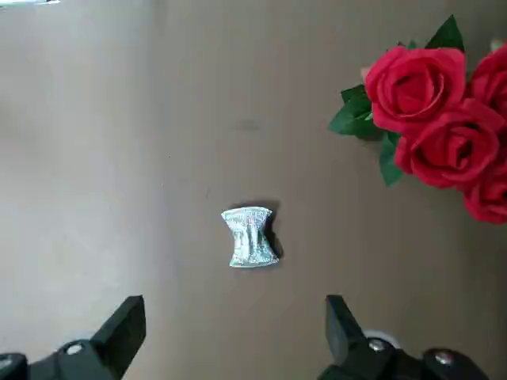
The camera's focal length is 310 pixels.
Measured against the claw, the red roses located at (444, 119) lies right.
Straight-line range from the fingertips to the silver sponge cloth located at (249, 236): forty-two centimetres.
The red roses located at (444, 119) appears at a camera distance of twenty-two centimetres.
